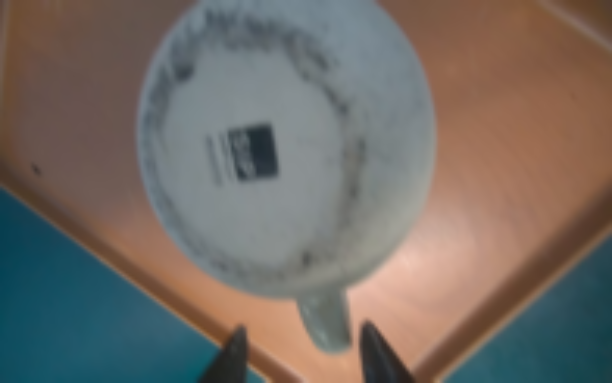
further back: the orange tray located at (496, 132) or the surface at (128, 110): The surface at (128, 110)
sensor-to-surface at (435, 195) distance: 12.4 cm
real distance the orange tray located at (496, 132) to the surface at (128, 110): 22.5 cm
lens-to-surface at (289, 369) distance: 17.3 cm
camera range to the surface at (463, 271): 13.1 cm
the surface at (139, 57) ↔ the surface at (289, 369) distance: 23.3 cm
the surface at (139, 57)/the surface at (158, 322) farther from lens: The surface at (158, 322)
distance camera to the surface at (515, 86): 10.6 cm
